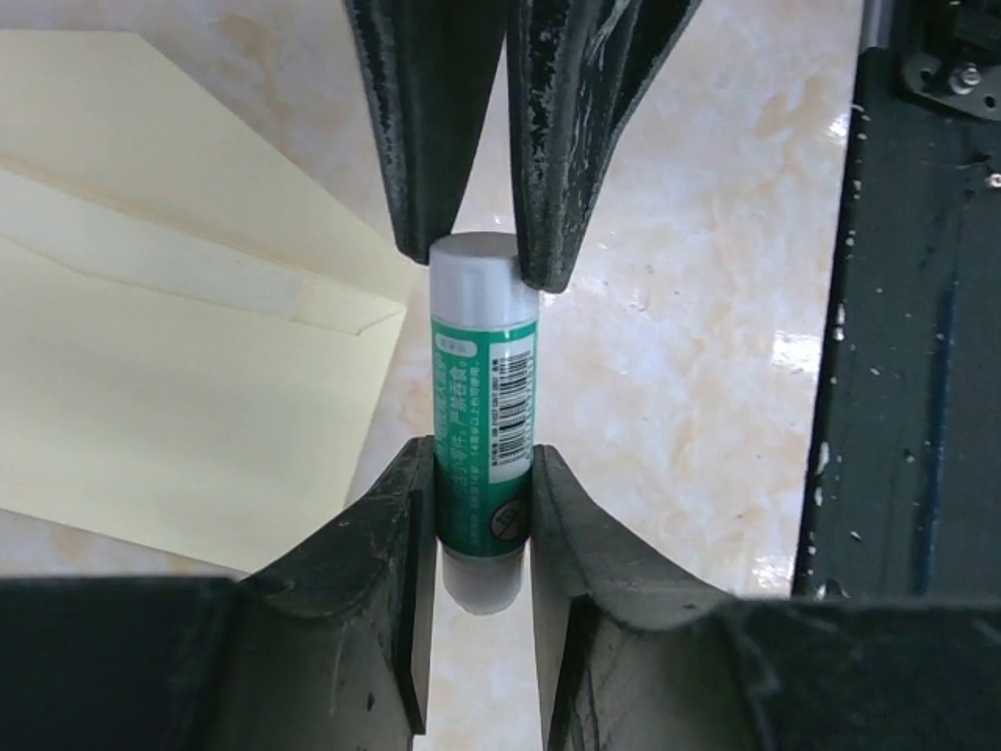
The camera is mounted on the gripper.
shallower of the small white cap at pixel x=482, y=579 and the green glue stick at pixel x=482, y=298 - The green glue stick
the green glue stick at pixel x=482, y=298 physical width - 2 cm
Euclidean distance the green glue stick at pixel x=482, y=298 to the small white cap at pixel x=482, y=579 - 6 cm
